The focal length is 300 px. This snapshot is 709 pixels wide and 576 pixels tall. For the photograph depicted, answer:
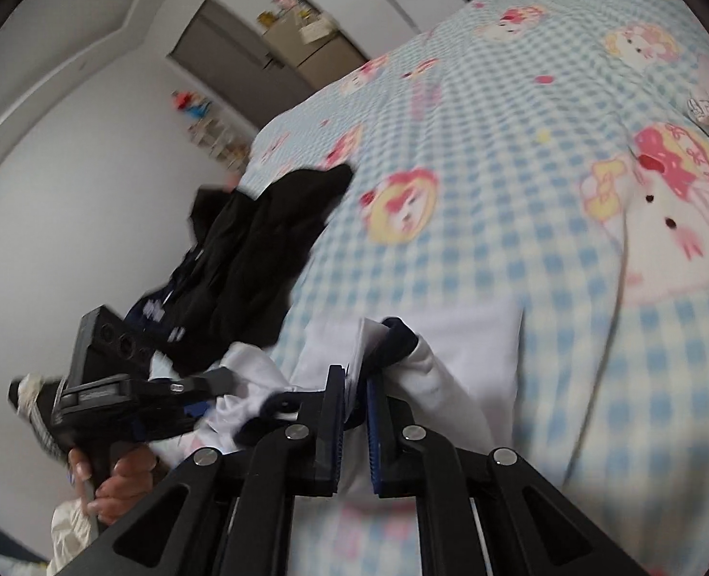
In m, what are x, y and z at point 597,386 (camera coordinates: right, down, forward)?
(0.139, 0.054, 0.120)

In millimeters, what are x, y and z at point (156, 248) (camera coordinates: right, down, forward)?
(-1463, -307, 1831)

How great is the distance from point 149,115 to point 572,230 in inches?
115.18

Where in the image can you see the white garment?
[450,365]

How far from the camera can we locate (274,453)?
67mm

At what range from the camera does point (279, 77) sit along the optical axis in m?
2.09

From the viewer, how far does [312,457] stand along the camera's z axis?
0.236ft

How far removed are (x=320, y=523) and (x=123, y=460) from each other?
6.27 inches

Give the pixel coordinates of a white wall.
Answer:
[64,202]

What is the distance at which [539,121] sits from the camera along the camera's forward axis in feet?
0.88

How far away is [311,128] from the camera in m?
0.96

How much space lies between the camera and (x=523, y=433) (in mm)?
139

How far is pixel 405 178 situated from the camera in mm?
366

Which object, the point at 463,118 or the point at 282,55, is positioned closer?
the point at 463,118

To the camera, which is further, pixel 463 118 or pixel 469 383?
pixel 463 118

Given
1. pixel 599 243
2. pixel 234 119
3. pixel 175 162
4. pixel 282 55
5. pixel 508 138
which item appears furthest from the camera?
pixel 234 119

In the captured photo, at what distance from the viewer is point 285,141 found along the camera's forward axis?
108.2cm

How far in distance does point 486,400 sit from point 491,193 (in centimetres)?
20.0
